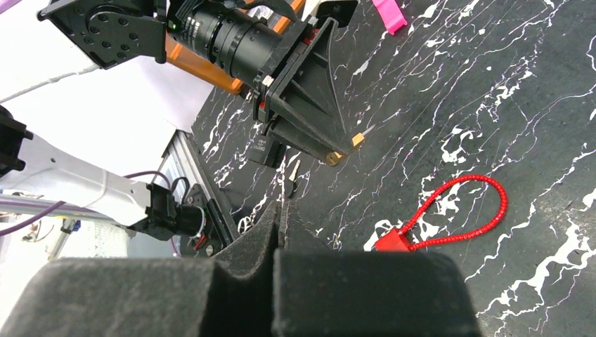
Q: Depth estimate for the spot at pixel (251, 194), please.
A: 55.1 centimeters
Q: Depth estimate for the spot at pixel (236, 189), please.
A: 58.6 centimeters
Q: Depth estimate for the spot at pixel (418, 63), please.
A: 38.4 centimeters
